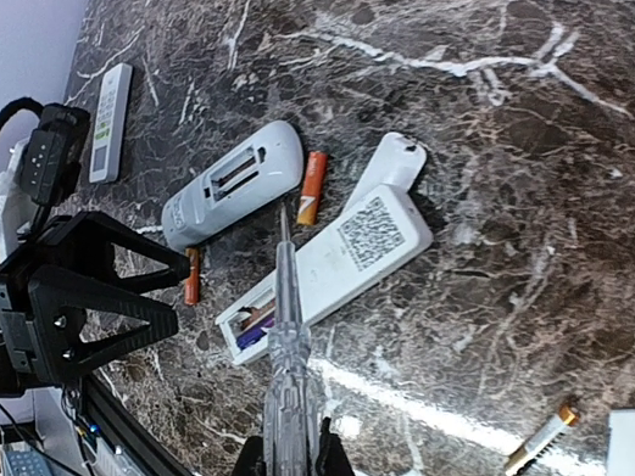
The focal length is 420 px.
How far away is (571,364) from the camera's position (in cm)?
15.4

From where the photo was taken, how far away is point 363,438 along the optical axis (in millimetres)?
216

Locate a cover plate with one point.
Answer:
(629, 465)

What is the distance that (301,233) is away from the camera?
25.2 cm

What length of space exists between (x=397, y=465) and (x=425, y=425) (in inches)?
1.21

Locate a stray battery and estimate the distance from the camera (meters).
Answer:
(541,437), 0.150 meters

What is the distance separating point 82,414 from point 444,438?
0.48 m

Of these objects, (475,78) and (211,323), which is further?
(211,323)

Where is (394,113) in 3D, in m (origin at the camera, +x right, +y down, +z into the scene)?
(0.042, -0.067, 0.216)

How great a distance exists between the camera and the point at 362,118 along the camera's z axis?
0.751ft

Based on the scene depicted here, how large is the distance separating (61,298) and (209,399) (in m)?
0.16

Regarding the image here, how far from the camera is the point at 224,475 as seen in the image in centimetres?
28.6

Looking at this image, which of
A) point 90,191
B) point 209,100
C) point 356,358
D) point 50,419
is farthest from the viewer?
point 50,419

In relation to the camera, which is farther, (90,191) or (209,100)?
(90,191)

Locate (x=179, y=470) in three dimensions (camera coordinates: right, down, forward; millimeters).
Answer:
(-122, 212, 324)

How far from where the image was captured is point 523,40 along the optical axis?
0.564 feet

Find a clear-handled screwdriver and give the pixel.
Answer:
[284, 348]

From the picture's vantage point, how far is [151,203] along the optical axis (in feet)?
1.20

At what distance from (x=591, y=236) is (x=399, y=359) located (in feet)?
0.37

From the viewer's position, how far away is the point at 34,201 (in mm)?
185
